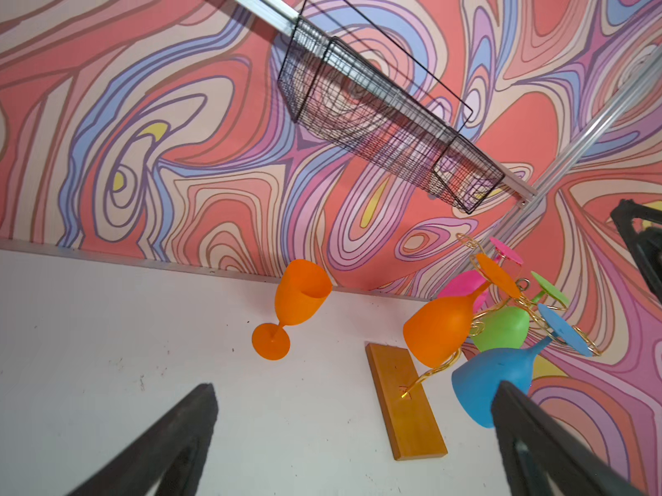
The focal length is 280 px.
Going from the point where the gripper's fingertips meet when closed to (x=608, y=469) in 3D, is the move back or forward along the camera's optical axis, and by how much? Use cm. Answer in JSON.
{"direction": "back", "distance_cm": 3.7}

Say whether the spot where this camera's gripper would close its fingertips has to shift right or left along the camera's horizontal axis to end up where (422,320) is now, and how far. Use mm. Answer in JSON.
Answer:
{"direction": "right", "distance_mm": 141}

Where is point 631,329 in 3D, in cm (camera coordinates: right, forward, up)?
(66.4, 56.9, -16.8)

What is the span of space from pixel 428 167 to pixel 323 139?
271mm

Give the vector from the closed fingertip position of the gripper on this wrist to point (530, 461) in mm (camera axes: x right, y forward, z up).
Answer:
(52, -18, -8)

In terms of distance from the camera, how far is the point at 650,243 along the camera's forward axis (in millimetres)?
157

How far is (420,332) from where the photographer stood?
429 millimetres

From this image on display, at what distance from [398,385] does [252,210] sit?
461mm

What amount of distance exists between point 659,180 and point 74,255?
1.183 meters

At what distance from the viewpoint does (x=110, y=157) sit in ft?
1.492

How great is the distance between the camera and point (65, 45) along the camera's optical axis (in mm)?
366

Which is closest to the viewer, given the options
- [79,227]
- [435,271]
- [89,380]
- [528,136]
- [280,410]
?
[89,380]

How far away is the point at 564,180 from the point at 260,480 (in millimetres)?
951

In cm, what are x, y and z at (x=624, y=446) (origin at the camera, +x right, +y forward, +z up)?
(62.3, 55.0, -39.3)

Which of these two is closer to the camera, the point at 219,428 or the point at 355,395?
the point at 219,428

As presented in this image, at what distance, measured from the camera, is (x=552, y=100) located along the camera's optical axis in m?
0.620

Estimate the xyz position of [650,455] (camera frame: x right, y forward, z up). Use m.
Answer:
(0.642, 0.517, -0.389)

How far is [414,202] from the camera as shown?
70.5 centimetres

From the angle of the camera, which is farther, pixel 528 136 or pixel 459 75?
pixel 528 136

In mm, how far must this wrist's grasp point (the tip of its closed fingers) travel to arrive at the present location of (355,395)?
506

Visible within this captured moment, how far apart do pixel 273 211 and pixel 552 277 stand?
2.455 feet

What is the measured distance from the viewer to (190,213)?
0.549 metres

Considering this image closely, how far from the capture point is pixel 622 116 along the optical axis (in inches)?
25.42

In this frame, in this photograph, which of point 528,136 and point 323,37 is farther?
point 528,136

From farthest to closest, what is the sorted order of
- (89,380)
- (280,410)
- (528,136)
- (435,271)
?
(435,271) > (528,136) > (280,410) > (89,380)

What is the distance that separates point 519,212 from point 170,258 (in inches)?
36.68

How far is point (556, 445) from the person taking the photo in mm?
64
